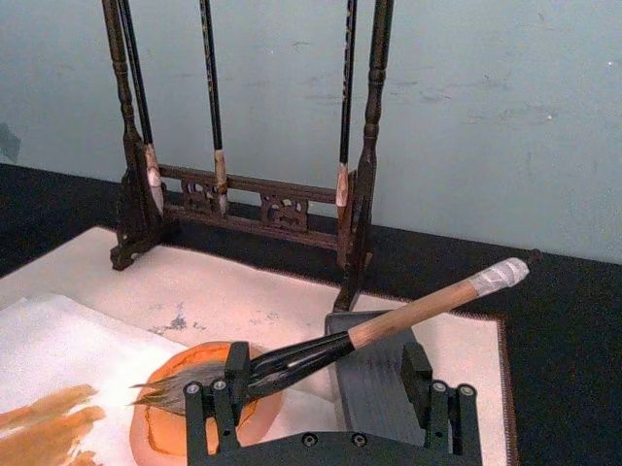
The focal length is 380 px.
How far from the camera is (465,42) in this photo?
0.39 meters

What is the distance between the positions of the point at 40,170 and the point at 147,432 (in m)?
0.68

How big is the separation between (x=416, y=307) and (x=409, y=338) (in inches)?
1.42

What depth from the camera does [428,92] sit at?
0.42m

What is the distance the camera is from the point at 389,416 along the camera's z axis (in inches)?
8.31

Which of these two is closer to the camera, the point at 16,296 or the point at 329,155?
the point at 16,296

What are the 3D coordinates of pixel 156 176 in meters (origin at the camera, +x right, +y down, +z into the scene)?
(-0.156, -0.059, 0.391)

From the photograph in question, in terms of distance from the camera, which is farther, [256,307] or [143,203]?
[143,203]

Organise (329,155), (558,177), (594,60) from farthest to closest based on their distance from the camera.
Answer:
(329,155), (558,177), (594,60)

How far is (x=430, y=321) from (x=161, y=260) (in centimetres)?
29.5

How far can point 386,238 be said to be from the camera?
48.3 centimetres

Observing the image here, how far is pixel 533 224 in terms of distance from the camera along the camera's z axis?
448 millimetres

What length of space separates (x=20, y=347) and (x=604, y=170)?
580 mm

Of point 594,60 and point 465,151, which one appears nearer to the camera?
point 594,60

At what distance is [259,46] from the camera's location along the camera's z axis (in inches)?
18.48

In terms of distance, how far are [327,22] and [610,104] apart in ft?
0.99

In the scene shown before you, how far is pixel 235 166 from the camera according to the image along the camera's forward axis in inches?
22.16

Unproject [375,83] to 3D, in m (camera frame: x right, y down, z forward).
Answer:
(0.050, -0.112, 0.283)

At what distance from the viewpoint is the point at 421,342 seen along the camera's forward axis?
32.1 centimetres

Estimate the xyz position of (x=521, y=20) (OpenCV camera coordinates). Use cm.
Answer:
(20.6, -20.6, 36.7)

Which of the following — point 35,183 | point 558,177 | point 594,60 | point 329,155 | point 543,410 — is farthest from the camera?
point 35,183

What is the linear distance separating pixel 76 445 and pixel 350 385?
180 millimetres

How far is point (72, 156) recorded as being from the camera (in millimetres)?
681
